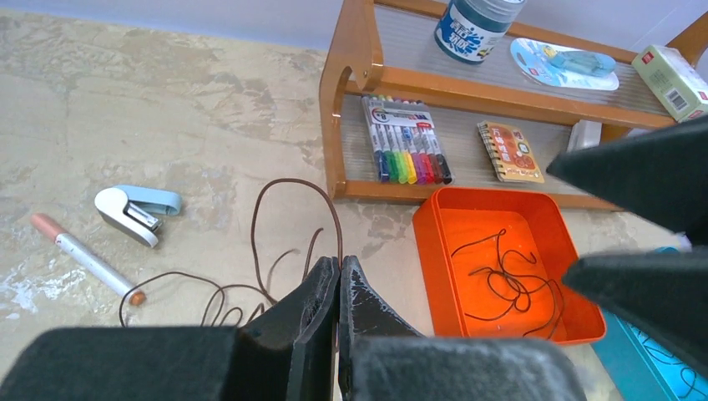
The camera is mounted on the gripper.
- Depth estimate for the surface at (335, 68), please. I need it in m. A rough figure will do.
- 0.42 meters.
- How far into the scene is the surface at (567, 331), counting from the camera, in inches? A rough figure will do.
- 17 inches.
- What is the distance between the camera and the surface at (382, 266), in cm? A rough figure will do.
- 41 centimeters.
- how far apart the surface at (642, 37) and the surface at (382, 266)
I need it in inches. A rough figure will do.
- 27 inches.
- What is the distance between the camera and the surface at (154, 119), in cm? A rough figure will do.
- 41 centimeters.
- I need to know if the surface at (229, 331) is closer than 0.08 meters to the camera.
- Yes.
